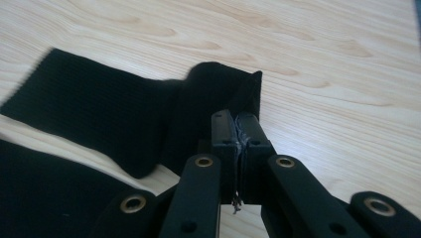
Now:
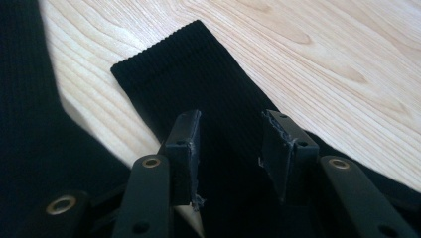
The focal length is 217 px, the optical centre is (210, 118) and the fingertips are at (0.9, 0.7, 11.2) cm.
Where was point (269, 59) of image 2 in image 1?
[145, 53]
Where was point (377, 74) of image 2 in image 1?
[227, 40]
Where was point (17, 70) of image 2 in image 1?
out of view
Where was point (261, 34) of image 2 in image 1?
[136, 38]
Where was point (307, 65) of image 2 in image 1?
[174, 49]
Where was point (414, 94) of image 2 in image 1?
[254, 45]
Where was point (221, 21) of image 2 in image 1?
[103, 38]
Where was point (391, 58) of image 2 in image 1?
[235, 27]
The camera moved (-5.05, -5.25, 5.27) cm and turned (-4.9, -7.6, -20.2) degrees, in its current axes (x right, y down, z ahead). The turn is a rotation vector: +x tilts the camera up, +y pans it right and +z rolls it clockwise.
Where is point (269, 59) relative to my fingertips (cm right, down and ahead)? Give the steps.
Same point in image 1: (145, 53)
Lens distortion: small
Without the rotation = (145, 53) rotated by (4.9, 7.6, 20.2) degrees = (203, 20)
Disparity in x = 203 − 269 = -66 px
Pixels from centre = 203 − 210 = -7 px
Depth = (focal length × move right − pixels from centre × move ahead) ÷ disparity = (217 × (-5.05) − (-7) × 5.27) ÷ (-66) = (-1095.85 − (-36.89)) ÷ (-66) = -1058.96 ÷ (-66) = 16.0 cm
Right of the camera = (x − centre x) × depth ÷ focal length = (269 − 210) × 16.0 ÷ 217 = 4.4 cm
Down from the camera = (y − centre y) × depth ÷ focal length = (59 − 118) × 16.0 ÷ 217 = -4.4 cm
From the fingertips = (right, down, depth) − fingertips = (4.4, -4.4, 16.0) − (0.9, 0.7, 11.2) = (3.5, -5.1, 4.8) cm
Would closing now pinch that exact spot? no
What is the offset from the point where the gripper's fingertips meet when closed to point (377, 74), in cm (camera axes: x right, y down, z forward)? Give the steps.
Same point in image 1: (227, 40)
Lens distortion: small
Without the rotation = (227, 40) rotated by (4.9, 7.6, 20.2) degrees = (288, 33)
Disparity in x = 288 − 377 = -89 px
Pixels from centre = 288 − 210 = 78 px
Depth = (focal length × move right − pixels from centre × move ahead) ÷ disparity = (217 × (-5.05) − 78 × 5.27) ÷ (-89) = (-1095.85 − 411.06) ÷ (-89) = -1506.91 ÷ (-89) = 16.9 cm
Right of the camera ≈ 13.2 cm
Down from the camera ≈ -3.5 cm
From the fingertips = (right, down, depth) − fingertips = (13.2, -3.5, 16.9) − (0.9, 0.7, 11.2) = (12.3, -4.2, 5.7) cm
Would closing now pinch that exact spot? no
